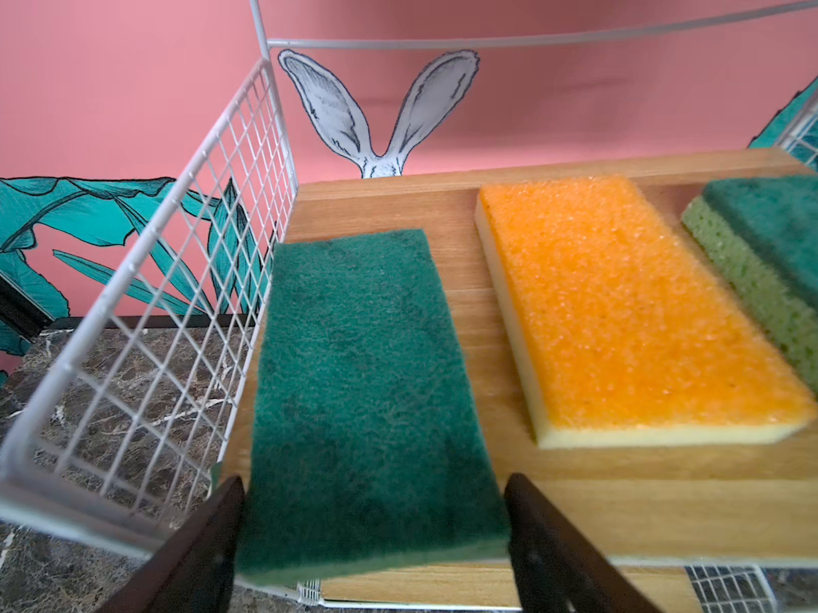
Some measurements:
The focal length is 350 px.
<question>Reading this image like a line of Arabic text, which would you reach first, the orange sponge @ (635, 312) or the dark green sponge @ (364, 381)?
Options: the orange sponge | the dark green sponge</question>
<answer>the orange sponge</answer>
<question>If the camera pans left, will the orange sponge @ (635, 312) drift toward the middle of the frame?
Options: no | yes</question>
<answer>no</answer>
